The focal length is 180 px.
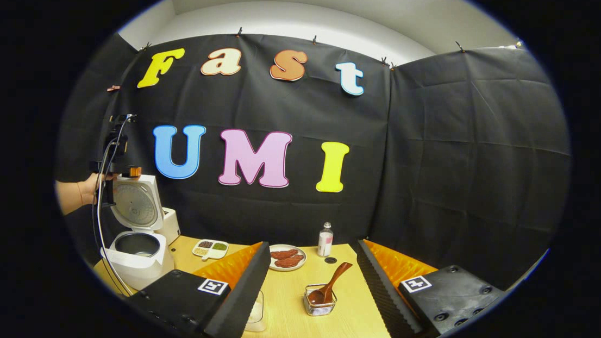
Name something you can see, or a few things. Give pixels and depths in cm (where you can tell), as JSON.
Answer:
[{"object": "wire chopstick holder", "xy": [320, 308]}, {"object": "rice cooker", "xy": [137, 257]}, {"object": "table", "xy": [301, 331]}, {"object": "small bottle", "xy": [325, 240], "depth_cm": 68.1}, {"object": "clear container", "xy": [256, 314]}]

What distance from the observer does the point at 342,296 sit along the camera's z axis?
0.414 metres

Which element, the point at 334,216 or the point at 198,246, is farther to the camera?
the point at 334,216

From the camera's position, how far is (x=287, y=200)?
35.38 inches

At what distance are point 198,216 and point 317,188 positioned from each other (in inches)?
26.87

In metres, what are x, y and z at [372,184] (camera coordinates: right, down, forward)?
(0.439, 0.110, 1.001)

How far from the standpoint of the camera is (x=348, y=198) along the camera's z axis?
3.187 ft

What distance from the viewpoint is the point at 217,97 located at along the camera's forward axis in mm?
787

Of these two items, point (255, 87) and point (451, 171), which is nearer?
point (451, 171)

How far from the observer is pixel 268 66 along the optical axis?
83.1cm

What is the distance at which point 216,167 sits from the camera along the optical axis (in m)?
0.816

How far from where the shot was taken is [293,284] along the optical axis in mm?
492

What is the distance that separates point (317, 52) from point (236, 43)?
53.6cm

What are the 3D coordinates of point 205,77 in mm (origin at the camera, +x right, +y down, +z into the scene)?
(-557, -582, 756)

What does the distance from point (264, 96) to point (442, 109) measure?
974 millimetres

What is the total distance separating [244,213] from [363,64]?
1.317 m

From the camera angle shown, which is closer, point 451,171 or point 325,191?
point 451,171

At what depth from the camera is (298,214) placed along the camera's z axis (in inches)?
35.99
